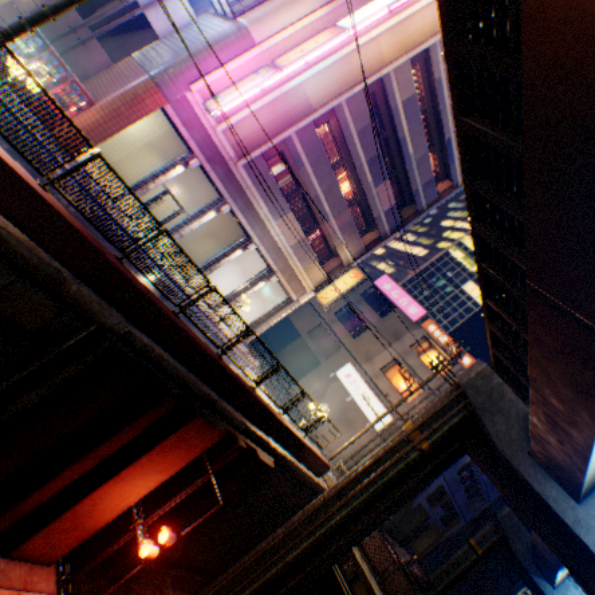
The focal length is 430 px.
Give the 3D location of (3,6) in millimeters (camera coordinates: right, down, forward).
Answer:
(-9604, -9638, 14549)

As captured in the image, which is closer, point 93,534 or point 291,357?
point 93,534

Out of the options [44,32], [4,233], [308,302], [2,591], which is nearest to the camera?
[4,233]

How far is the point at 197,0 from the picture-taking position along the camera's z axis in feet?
78.1

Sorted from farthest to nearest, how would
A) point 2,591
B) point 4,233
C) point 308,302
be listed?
1. point 308,302
2. point 2,591
3. point 4,233

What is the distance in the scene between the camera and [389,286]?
38470 mm

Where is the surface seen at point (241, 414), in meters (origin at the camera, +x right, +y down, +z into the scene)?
(-1.80, 3.94, 15.18)

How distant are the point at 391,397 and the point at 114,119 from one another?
83.2 ft

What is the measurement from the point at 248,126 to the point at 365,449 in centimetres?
2294

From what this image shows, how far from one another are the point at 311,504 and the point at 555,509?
30.9 feet

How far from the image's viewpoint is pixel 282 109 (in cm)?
2032

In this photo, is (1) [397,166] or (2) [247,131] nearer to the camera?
(2) [247,131]

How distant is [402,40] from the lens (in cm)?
2076

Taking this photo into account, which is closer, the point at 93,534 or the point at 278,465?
the point at 93,534

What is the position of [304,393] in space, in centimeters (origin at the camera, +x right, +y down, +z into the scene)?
(38, 376, 1738)

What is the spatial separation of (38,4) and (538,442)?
22.6 metres

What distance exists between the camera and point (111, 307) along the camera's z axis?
1062 centimetres

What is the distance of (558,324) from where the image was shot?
8.37 m

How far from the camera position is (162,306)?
11.4m

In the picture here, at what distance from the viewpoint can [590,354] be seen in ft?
26.3

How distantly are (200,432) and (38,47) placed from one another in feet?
49.5

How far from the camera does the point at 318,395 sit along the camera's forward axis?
1382 inches

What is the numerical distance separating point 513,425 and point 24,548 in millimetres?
16317
